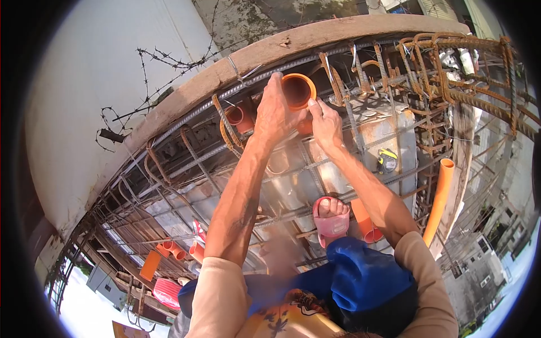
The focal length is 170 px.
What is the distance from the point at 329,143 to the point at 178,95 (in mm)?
336

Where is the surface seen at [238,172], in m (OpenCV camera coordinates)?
(-0.076, 0.002, 0.298)

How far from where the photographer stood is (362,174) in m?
0.299

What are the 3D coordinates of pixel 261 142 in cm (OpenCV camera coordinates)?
(-3.6, -5.4, 31.9)

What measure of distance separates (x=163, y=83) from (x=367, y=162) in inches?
87.82

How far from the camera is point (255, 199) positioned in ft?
0.981

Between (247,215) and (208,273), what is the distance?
11.8 cm

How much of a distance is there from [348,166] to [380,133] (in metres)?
0.185

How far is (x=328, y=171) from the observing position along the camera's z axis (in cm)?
45.8

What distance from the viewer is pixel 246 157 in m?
0.314

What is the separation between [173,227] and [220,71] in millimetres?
655

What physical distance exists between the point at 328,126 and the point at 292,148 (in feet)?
0.410

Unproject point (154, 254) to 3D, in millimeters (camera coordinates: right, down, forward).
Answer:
(-761, 498, 746)

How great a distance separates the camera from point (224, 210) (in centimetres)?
26.3

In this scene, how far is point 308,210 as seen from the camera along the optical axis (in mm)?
487

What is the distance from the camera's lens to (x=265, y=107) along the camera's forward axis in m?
0.311

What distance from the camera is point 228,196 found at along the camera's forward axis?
27.8 cm

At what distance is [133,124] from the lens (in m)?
0.719
